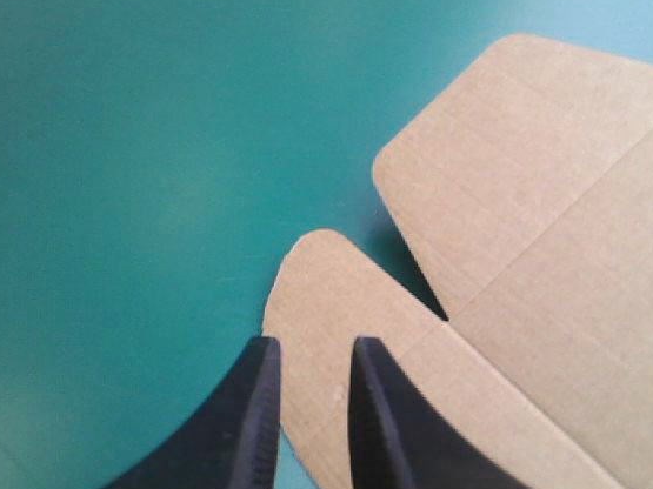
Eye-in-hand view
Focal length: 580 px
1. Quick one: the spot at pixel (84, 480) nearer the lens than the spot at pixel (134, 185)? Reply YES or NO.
YES
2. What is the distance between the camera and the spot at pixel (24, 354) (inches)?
12.1
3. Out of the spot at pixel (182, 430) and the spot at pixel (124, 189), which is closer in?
spot at pixel (182, 430)
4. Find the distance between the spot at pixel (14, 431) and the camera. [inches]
11.4
